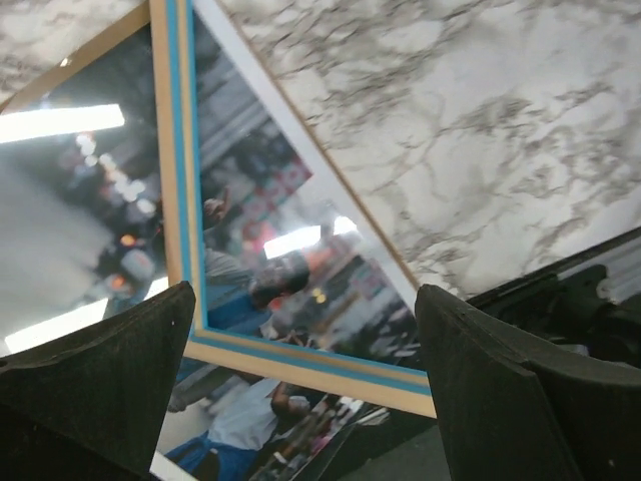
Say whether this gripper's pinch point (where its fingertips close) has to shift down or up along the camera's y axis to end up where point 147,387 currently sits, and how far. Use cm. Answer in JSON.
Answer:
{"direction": "down", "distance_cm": 2.1}

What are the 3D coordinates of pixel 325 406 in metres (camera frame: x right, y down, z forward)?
(0.002, 0.167, 0.406)

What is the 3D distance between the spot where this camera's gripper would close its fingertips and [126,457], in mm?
76

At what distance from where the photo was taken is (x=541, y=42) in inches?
17.02

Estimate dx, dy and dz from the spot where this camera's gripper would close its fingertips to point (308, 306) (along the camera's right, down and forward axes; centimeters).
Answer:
(-0.7, 3.9, 22.8)

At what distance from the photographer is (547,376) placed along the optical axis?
2.55 inches

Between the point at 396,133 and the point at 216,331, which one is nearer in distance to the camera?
the point at 216,331

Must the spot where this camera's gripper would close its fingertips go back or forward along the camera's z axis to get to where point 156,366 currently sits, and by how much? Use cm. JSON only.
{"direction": "back", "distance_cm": 3.4}

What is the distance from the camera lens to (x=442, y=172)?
0.414m

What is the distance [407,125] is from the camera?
38.7 centimetres

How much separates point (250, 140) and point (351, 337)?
0.707 feet

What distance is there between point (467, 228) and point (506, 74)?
17.2 centimetres

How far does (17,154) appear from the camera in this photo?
10.56 inches

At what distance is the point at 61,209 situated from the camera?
0.934 feet

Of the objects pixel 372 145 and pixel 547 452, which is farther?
pixel 372 145

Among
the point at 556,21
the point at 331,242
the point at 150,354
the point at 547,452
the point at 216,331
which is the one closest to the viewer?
the point at 547,452

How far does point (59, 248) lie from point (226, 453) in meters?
0.238

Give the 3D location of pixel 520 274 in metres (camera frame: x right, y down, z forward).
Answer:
(0.249, 0.036, 0.492)

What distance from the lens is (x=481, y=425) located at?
90mm

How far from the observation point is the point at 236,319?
35.2 centimetres

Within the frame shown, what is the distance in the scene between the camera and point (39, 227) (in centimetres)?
28.2

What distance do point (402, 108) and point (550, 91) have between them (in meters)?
0.206

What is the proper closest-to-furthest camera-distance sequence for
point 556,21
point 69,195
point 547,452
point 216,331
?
point 547,452 < point 69,195 < point 216,331 < point 556,21

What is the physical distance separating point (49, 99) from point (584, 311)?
1.897 feet

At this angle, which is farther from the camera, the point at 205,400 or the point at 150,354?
the point at 205,400

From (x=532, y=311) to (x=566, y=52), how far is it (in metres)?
0.314

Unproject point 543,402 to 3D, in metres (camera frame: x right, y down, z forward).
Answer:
(0.037, 0.026, 0.065)
